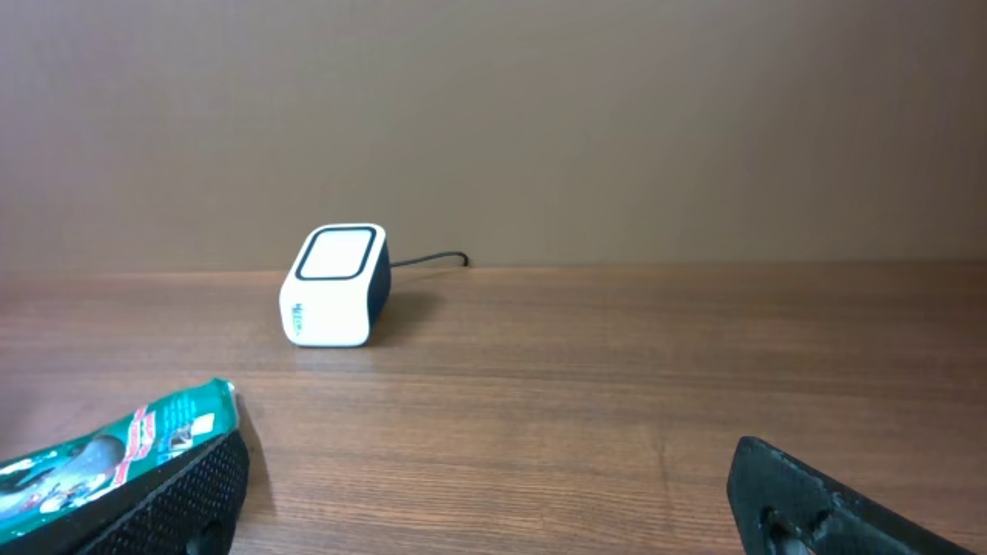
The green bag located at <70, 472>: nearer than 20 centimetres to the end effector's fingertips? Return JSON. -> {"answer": false}
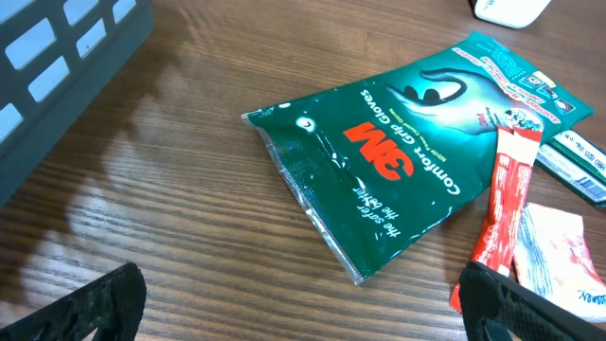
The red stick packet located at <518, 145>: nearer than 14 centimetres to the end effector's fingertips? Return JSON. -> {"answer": false}
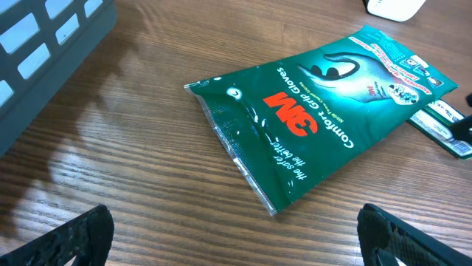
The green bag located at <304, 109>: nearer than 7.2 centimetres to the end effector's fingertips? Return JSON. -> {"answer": false}
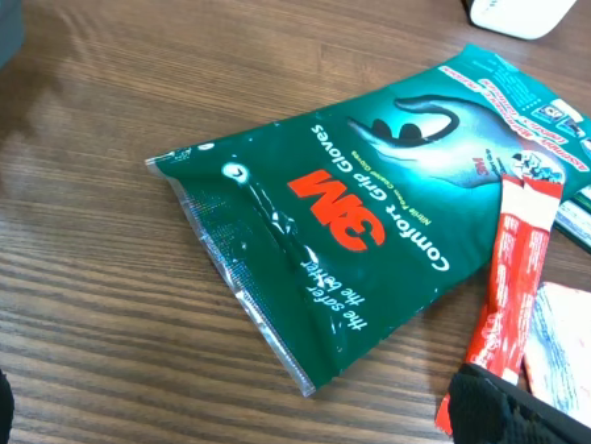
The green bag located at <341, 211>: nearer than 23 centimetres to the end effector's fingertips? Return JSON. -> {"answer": true}
